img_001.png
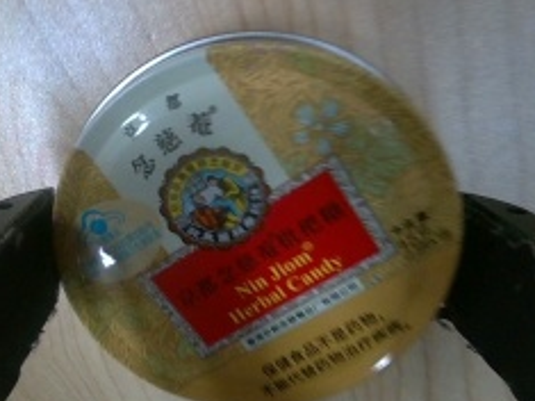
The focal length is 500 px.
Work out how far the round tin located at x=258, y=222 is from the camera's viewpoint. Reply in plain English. Approximately 79mm.
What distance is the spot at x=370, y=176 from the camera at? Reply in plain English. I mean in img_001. Approximately 78mm.
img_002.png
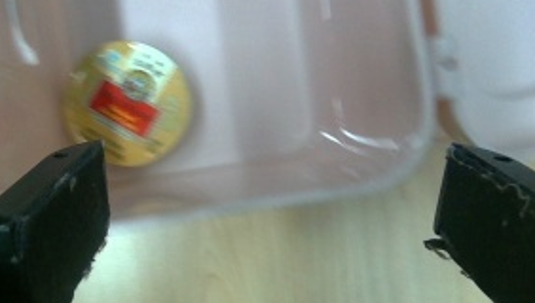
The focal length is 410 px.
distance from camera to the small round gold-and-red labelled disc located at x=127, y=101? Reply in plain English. Its depth is about 237mm.
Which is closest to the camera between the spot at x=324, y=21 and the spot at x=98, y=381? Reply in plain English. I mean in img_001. I'd say the spot at x=324, y=21.
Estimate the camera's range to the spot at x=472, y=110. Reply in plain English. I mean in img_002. Approximately 276mm.
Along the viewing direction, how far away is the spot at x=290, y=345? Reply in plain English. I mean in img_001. Approximately 85mm.
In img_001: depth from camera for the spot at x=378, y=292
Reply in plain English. It's about 84mm away.
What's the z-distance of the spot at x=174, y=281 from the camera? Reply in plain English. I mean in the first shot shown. Looks like 81mm.
